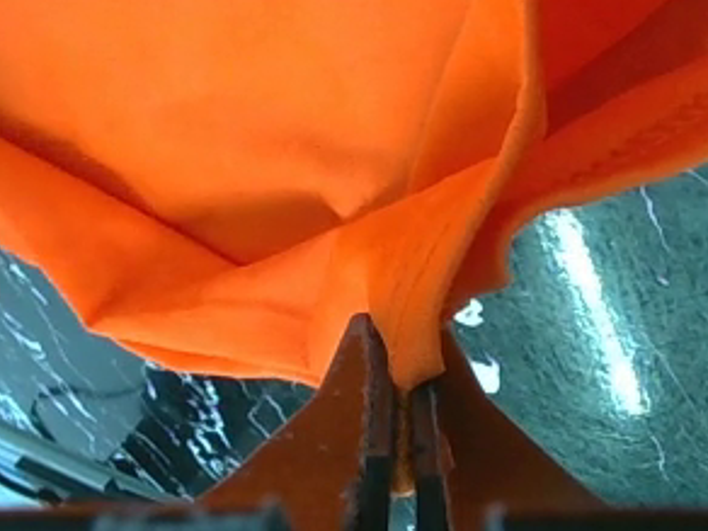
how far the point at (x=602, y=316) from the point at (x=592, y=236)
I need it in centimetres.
Roughly 2.6 centimetres.

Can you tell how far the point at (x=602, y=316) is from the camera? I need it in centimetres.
22.4 centimetres or so.

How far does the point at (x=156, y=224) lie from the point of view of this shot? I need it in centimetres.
Maybe 30.8 centimetres.

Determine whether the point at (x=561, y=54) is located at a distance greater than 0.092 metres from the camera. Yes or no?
yes

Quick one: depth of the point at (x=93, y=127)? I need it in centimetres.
Maybe 29.0 centimetres.

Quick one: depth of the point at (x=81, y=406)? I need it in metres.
Around 0.564 metres.

